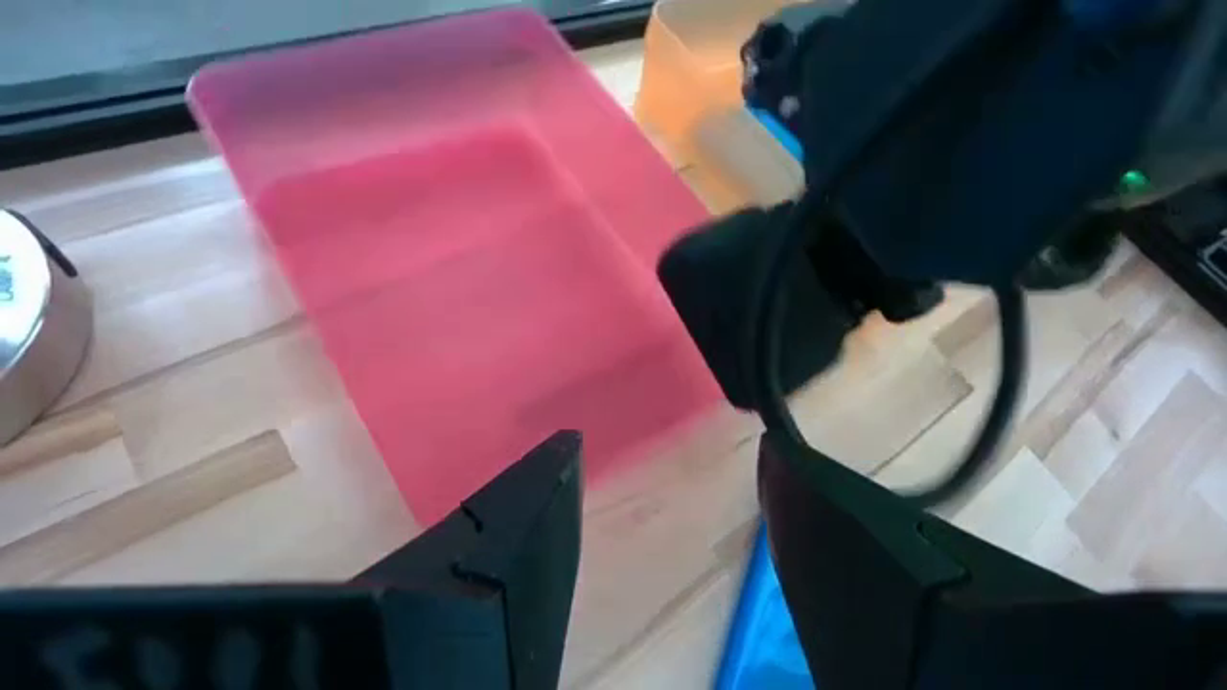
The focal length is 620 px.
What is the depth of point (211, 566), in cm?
24.8
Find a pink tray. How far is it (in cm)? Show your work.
Location: (463, 190)
Edge pixels: (313, 322), (645, 141)
Span in the image = √((645 − 313)² + (322 − 141)²) = 378 px
Physical span ≈ 22.0 cm
Depth = focal length × physical span ÷ span in the image = 620 × 22.0 ÷ 378 = 36.1 cm
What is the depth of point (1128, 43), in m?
0.096
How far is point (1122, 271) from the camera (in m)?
0.552
